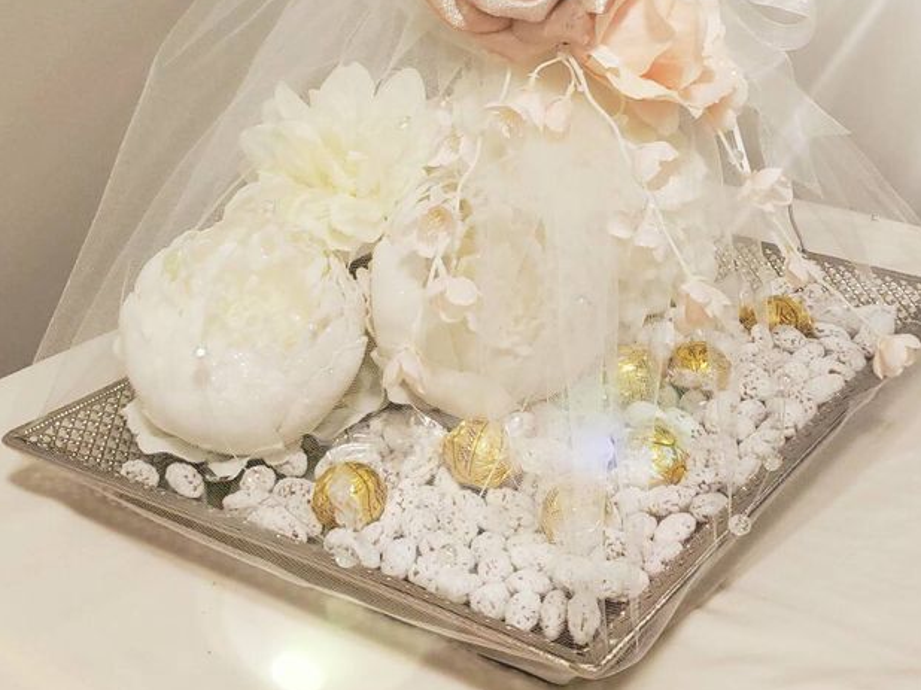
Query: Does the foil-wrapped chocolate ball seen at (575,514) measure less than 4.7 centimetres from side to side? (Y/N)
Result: Y
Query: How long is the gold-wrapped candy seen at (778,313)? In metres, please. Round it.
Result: 0.04 metres
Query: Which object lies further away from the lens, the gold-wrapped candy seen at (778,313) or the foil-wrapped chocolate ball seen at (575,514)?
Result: the gold-wrapped candy
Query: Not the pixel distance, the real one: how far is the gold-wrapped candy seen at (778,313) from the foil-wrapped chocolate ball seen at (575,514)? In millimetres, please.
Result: 217 millimetres
